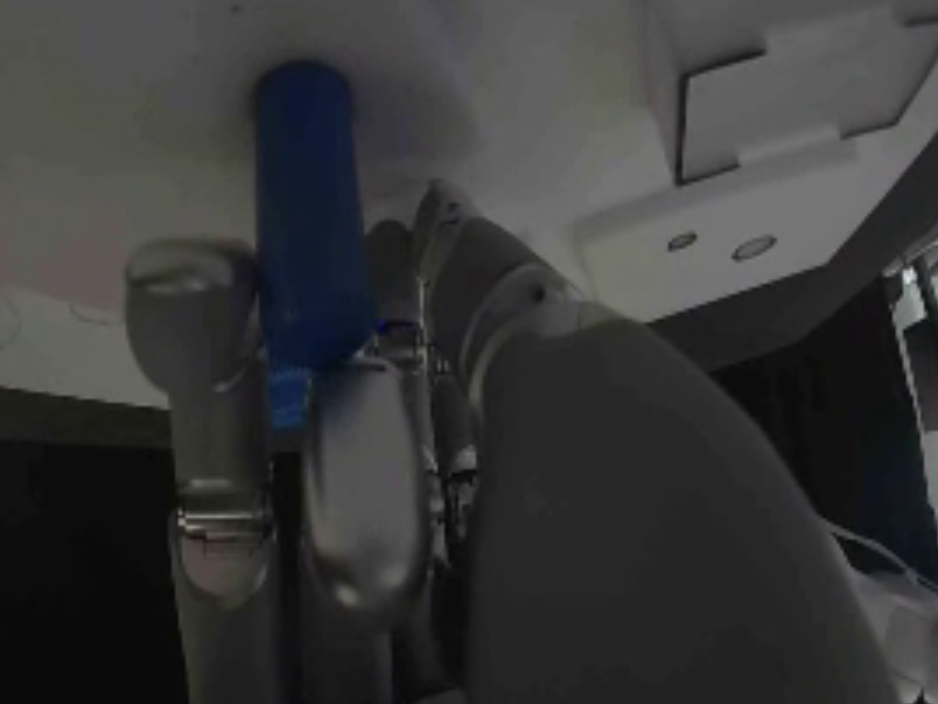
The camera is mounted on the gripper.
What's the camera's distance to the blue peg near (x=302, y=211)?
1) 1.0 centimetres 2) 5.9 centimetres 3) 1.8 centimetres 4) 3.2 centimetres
2
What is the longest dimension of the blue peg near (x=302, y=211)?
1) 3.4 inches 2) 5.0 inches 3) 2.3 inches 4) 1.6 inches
4
